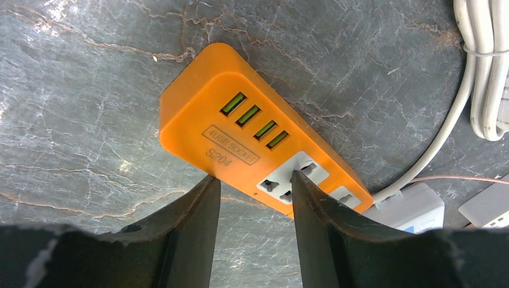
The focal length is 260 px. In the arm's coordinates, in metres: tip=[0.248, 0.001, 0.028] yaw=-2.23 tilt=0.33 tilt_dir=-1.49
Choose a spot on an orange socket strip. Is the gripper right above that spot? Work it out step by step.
Orange socket strip: pixel (192, 114)
Where the gripper would land: (255, 177)
Offset right in the image: about -0.028 m
Offset up in the image: about 0.052 m
Image right, in the arm's axes = (cos(yaw), sin(yaw)) = (cos(-2.23), sin(-2.23)) = (-0.612, -0.790)
Image up, in the arm's axes = (-sin(yaw), cos(yaw)) = (0.790, -0.612)
Move = offset right * image right + offset up * image up = -0.028 * (-0.612, -0.790) + 0.052 * (0.790, -0.612) = (0.058, -0.010) m
New position = tip + move = (0.248, 0.001) + (0.058, -0.010) = (0.306, -0.009) m
Length of the move = sqrt(0.058^2 + (-0.010)^2) = 0.059 m
Lined up (within 0.02 m)? 0.059 >= 0.02, so no
